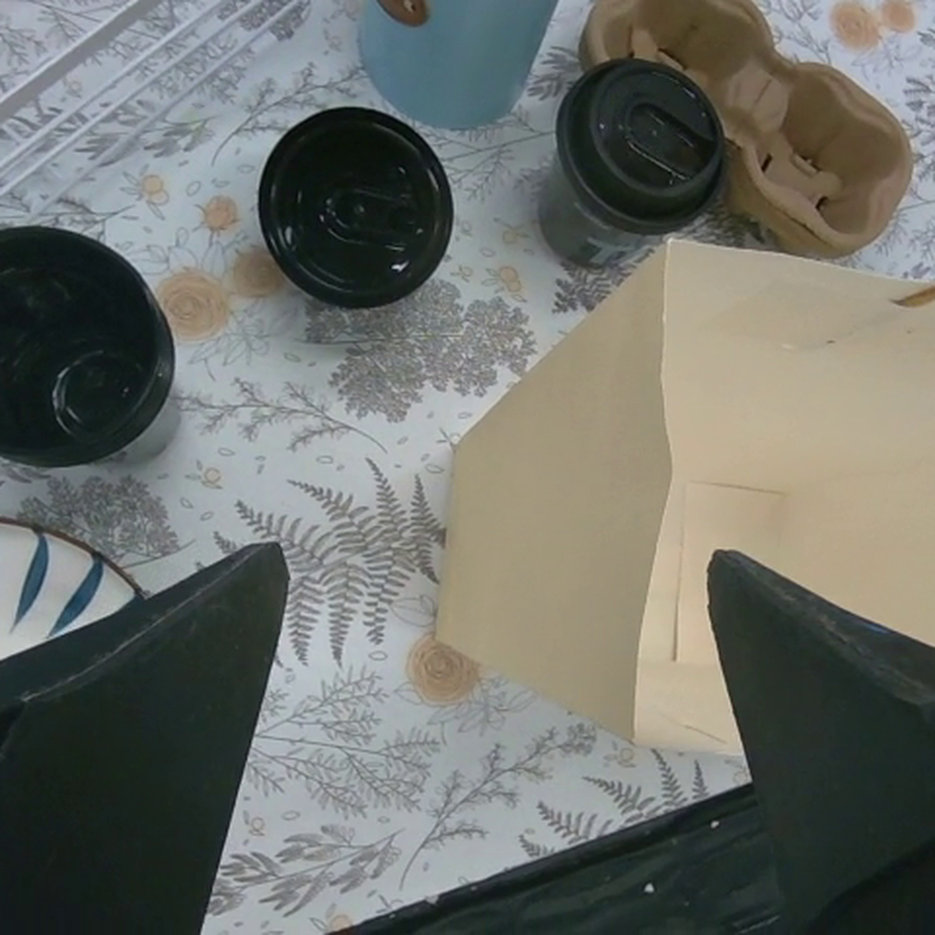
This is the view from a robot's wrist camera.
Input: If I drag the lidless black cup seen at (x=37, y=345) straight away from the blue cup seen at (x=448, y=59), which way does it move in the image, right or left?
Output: Left
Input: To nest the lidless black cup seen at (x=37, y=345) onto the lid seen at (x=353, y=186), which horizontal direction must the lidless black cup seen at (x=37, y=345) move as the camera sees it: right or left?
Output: Right
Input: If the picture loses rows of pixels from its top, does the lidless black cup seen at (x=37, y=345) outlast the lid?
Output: Yes
